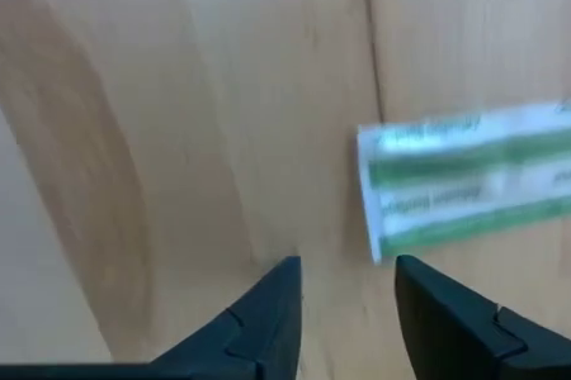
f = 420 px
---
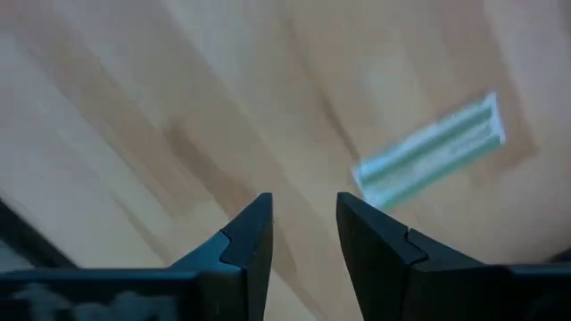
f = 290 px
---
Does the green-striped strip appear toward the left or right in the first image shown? right
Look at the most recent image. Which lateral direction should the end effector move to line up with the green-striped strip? right
